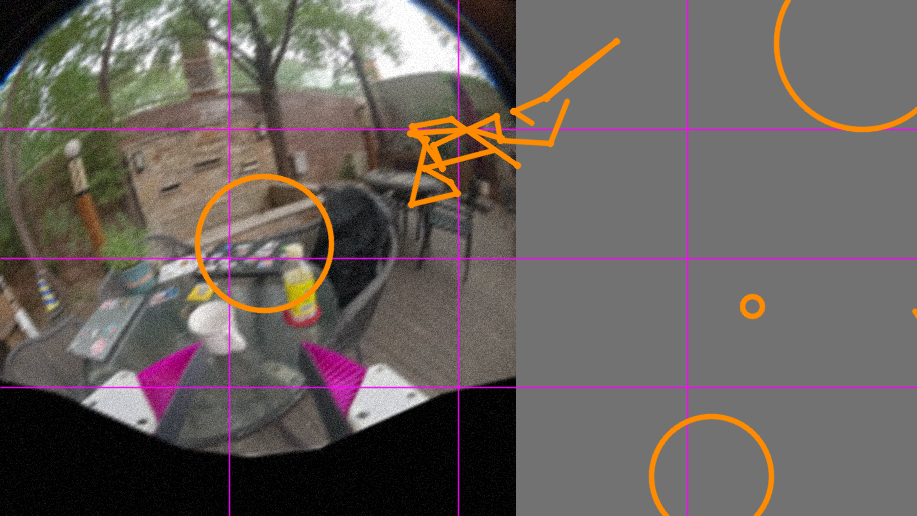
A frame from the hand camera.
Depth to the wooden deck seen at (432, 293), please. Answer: 1366 mm
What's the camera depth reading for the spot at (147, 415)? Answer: 59 mm
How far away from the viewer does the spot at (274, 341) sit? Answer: 457 mm
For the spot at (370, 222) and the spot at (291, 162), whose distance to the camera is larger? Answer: The spot at (291, 162)
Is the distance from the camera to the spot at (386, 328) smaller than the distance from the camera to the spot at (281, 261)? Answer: No
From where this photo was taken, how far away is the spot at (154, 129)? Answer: 2753 mm
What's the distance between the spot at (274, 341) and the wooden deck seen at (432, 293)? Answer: 1727 mm
